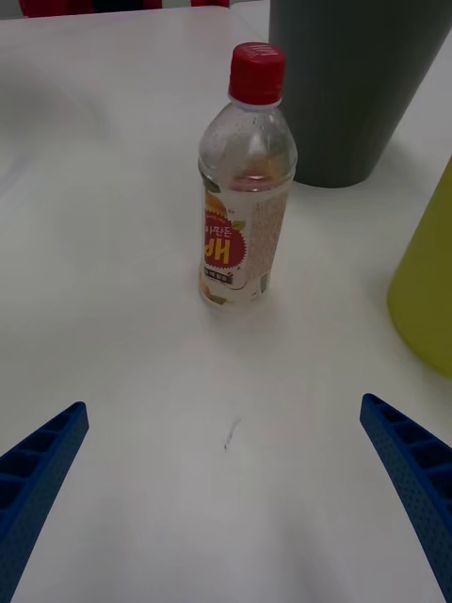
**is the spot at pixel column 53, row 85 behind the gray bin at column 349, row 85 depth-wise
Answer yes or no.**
Yes

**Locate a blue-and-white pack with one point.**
There isn't a blue-and-white pack in this view.

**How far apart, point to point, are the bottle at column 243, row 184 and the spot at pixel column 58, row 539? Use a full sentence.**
distance from the bottle at column 243, row 184 to the spot at pixel column 58, row 539 is roughly 25.2 cm

